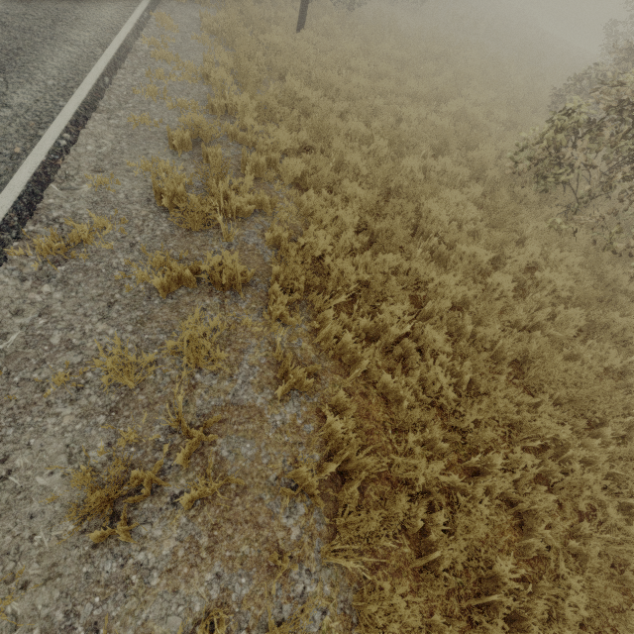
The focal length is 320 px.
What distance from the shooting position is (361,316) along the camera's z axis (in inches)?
177

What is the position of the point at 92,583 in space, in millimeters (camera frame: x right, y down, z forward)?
(-1602, 1906, 2264)

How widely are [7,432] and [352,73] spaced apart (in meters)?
11.9

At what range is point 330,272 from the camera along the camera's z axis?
4488mm

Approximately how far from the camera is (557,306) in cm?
507

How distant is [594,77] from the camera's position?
1041 cm

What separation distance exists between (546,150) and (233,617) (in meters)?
9.50

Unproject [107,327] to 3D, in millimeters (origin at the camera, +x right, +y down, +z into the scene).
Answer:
(-2264, 112, 3426)

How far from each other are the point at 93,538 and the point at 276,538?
1359mm

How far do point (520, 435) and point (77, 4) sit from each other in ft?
44.4

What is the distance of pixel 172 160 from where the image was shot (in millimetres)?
5262

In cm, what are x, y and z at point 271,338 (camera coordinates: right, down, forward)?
(-54, 26, 382)

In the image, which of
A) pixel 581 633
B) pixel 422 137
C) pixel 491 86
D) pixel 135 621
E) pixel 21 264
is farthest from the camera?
pixel 491 86

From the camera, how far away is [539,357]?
176 inches

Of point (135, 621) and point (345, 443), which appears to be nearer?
point (135, 621)

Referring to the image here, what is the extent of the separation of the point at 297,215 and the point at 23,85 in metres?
5.20

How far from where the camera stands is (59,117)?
5.22m

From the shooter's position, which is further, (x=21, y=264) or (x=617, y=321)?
(x=617, y=321)

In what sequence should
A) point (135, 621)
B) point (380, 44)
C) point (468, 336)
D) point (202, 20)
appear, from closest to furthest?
point (135, 621) < point (468, 336) < point (202, 20) < point (380, 44)

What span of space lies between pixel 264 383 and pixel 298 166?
4.07 meters

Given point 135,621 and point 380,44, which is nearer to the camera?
point 135,621

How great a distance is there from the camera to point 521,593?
2.71 meters

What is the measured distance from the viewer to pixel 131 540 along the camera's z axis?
7.88 ft
